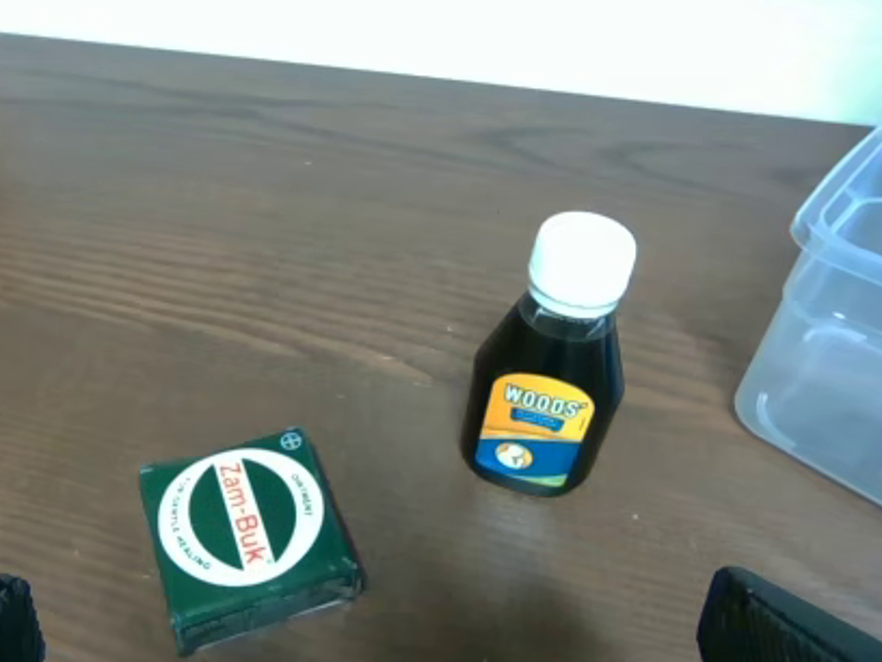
- Estimate the gripper-frame move that brings the fingertips to the white cap. Measure in inches. Round it.
- Right by 3 inches, up by 0 inches and forward by 5 inches
- Does the dark bottle appear on the right-hand side relative to the gripper?
- Yes
- In the approach direction, what's the distance between the fingertips and the dark bottle, in inches? Round it.
- 6 inches
